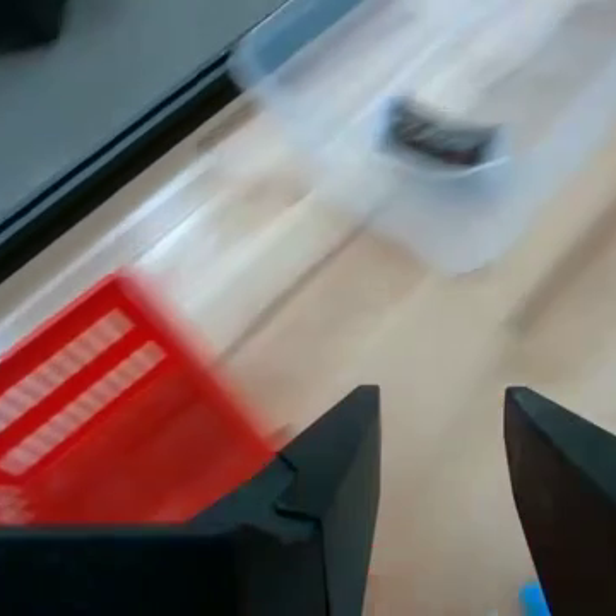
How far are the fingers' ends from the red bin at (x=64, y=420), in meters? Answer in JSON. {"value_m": 0.204}
